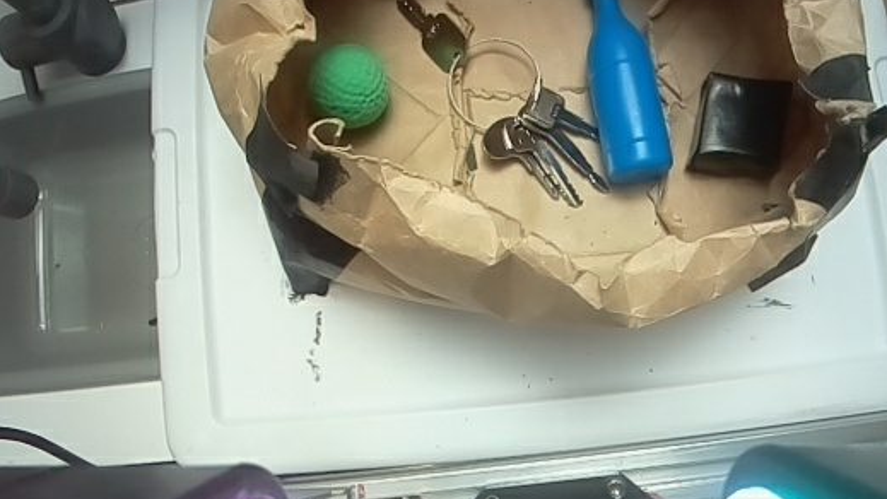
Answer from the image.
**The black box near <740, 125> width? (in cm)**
4.3 centimetres

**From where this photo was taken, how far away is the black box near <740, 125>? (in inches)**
11.0 inches

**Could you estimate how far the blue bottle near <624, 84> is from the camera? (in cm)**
28.0 centimetres

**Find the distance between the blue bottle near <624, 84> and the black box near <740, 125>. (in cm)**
6.2 centimetres

